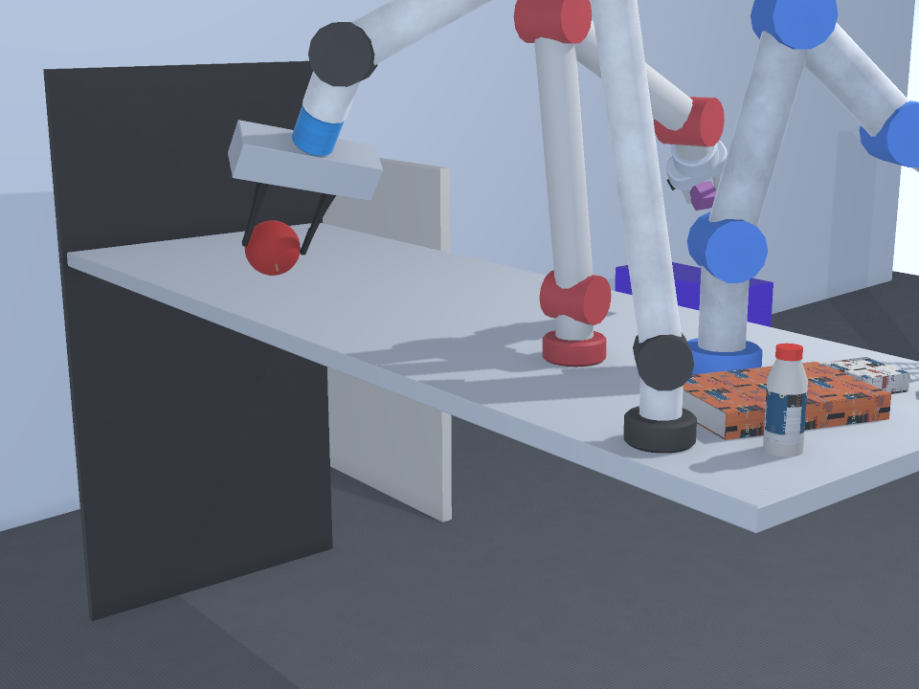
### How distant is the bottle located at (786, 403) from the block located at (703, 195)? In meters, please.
0.69 meters

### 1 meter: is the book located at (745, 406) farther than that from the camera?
yes

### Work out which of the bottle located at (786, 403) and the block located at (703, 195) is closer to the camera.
the bottle

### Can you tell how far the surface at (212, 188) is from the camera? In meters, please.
2.90 meters

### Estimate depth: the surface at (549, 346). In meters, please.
1.84 meters

